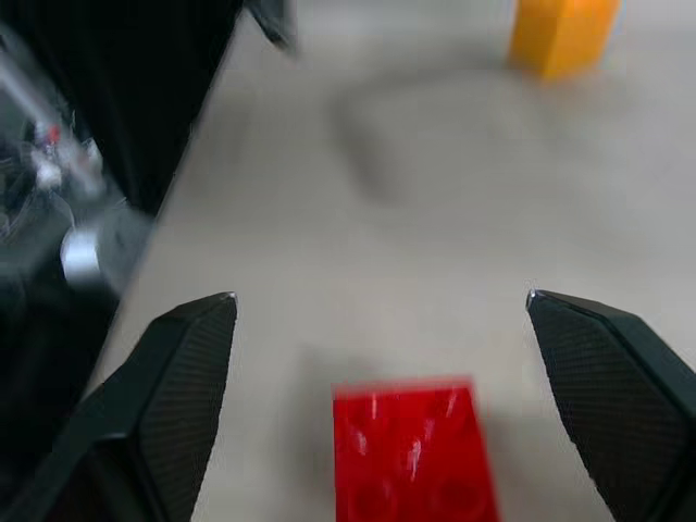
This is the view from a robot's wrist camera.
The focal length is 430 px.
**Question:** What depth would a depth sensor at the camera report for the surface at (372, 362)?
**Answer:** approximately 0.133m

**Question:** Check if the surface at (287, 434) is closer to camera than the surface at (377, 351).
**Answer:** yes

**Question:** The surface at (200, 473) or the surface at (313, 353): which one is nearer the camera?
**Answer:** the surface at (200, 473)

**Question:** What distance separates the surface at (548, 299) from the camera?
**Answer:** approximately 0.094m

